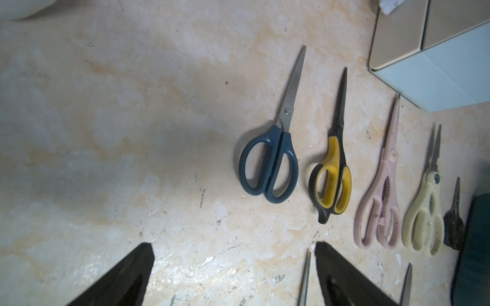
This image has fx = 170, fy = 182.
(1) what's the forward distance to the scissors at 276,138 from the fingertips along the approach axis
(a) 96 millimeters
(b) 47 millimeters
(c) 196 millimeters
(d) 398 millimeters
Solution: a
(2) up or down, tool frame, gripper line to the scissors at 276,138, how far
(a) up by 23 millimeters
(b) down by 23 millimeters
Solution: a
(3) How far should you strafe to line up with the scissors at 276,138?
(a) right by 38 millimeters
(b) left by 38 millimeters
Solution: a
